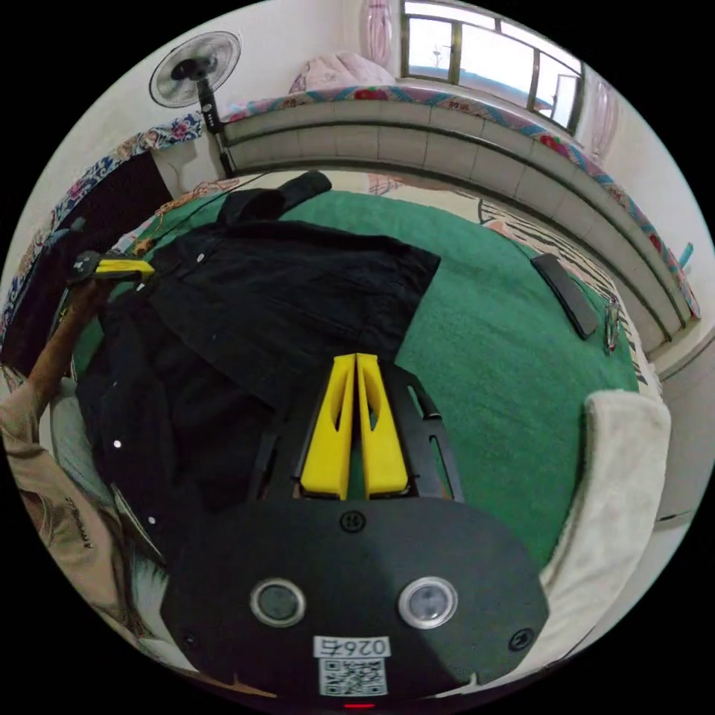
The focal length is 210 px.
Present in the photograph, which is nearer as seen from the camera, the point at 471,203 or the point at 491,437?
the point at 491,437

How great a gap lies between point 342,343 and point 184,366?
8.67 inches

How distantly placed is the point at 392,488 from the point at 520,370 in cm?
26.4

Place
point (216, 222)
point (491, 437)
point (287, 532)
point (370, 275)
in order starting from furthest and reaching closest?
1. point (216, 222)
2. point (370, 275)
3. point (491, 437)
4. point (287, 532)

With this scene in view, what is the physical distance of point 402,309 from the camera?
0.247 meters

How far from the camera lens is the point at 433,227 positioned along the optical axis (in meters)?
0.336

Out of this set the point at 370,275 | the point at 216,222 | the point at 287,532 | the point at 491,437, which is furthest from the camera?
the point at 216,222

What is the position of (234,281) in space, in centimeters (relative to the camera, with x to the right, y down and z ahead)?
(-19.6, -12.6, 28.0)

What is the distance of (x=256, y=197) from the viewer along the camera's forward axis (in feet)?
1.035

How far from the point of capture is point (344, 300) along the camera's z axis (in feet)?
0.847

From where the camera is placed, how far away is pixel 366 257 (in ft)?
0.956

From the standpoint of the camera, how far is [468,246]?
12.39 inches

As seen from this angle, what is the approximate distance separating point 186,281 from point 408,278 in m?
0.388

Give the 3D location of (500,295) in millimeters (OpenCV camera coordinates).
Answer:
(223, -106, 278)

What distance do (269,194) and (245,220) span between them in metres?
0.073

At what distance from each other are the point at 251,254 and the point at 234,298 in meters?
0.103

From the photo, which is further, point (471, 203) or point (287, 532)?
point (471, 203)

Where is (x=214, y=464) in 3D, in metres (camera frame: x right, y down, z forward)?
(-0.156, 0.110, 0.178)

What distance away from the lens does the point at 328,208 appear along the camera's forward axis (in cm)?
37.2

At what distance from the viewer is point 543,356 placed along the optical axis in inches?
9.24

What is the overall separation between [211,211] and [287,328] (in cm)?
59.5

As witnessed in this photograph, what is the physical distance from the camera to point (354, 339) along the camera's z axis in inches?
9.28

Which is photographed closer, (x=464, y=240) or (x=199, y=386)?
(x=199, y=386)
